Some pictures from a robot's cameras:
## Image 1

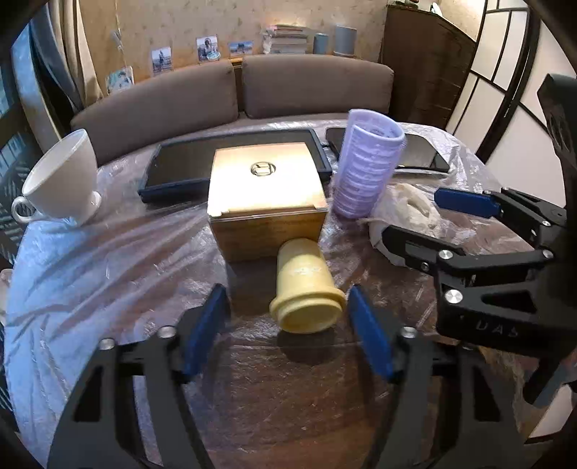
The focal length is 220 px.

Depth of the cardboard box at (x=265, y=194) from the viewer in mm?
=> 104 mm
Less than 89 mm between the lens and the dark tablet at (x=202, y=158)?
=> nope
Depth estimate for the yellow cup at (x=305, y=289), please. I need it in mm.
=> 91 mm
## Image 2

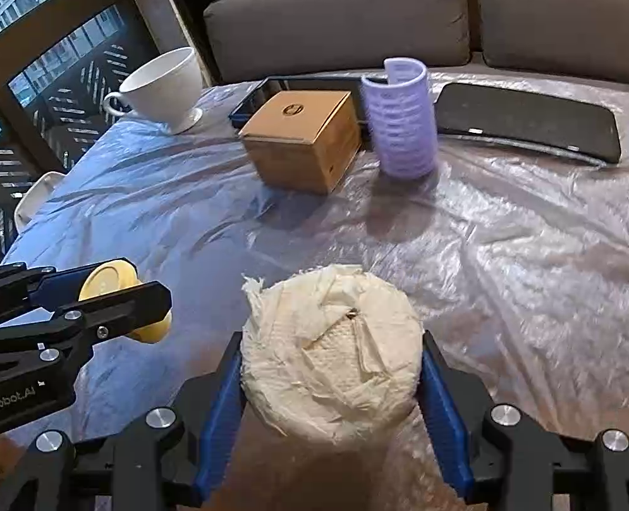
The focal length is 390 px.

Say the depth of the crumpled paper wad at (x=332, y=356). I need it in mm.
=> 100 mm
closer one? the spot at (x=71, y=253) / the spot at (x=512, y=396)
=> the spot at (x=512, y=396)
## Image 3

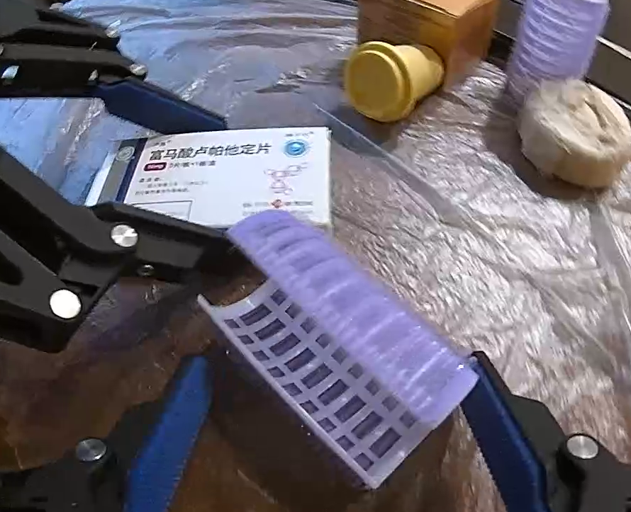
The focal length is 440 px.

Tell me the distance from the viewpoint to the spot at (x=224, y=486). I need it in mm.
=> 111 mm
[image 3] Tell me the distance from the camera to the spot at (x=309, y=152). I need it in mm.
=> 158 mm
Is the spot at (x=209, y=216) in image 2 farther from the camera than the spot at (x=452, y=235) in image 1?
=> yep
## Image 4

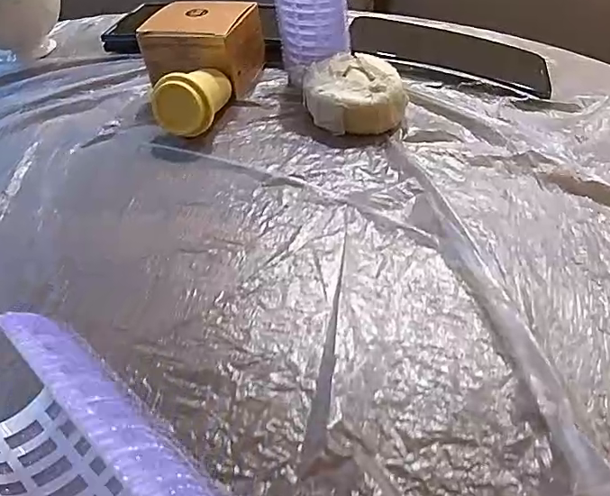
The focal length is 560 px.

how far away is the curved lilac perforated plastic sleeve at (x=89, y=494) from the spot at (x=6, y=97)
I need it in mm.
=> 361 mm
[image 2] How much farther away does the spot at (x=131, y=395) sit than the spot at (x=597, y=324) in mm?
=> 49 mm
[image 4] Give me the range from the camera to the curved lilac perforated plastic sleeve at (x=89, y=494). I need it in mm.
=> 92 mm
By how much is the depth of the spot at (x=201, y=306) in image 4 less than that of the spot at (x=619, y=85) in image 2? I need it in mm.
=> 639 mm
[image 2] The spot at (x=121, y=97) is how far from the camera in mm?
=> 330 mm
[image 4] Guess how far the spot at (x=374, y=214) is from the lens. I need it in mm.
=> 250 mm
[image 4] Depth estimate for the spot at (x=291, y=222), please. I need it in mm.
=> 246 mm
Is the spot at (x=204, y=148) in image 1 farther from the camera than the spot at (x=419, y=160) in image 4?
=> nope
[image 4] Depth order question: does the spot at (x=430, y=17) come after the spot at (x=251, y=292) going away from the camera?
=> yep
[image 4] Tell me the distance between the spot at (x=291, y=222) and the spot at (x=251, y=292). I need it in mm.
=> 44 mm
